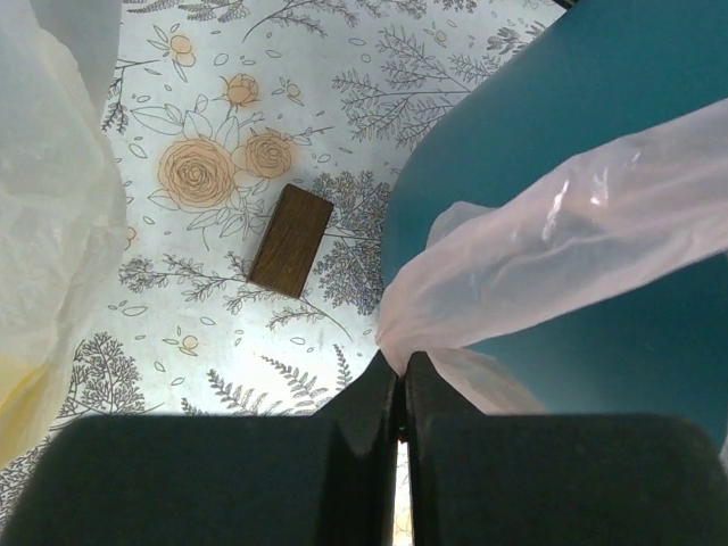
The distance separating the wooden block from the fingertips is 0.154 m.
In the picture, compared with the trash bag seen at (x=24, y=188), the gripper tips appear lower.
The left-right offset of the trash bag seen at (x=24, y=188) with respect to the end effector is 0.080 m left.
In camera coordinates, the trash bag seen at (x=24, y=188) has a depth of 0.103 m.
